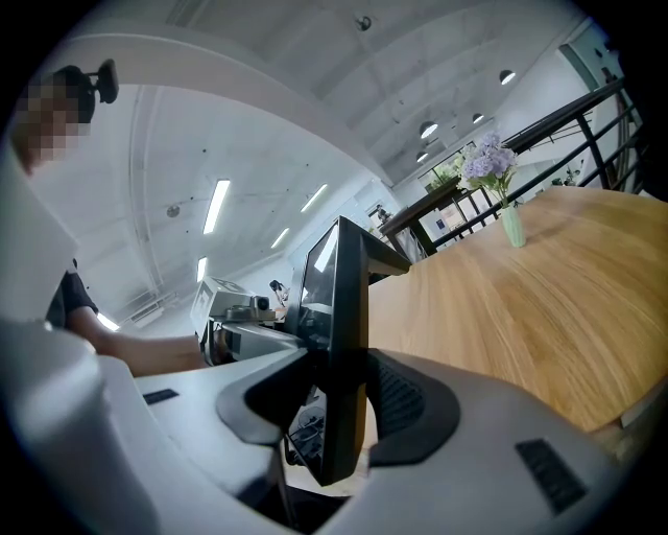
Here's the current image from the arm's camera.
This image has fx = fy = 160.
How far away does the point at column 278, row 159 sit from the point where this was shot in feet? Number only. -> 9.4
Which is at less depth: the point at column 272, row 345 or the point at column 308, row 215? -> point at column 272, row 345
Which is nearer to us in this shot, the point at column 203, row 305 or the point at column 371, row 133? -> point at column 203, row 305
